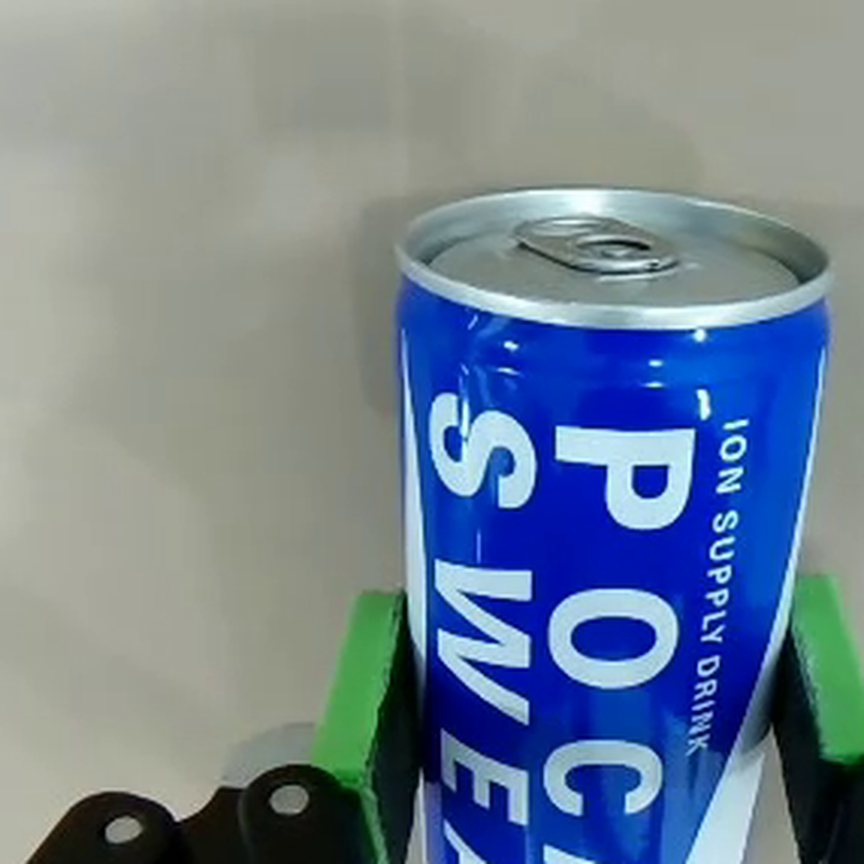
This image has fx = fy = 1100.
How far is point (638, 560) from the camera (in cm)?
11.4
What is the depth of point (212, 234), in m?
0.155
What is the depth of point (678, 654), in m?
0.119
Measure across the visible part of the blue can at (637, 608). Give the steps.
Physical size ≈ 4.5 cm
Edge pixels: (412, 608), (786, 608)
Apparent size = 786 − 412 = 374 px
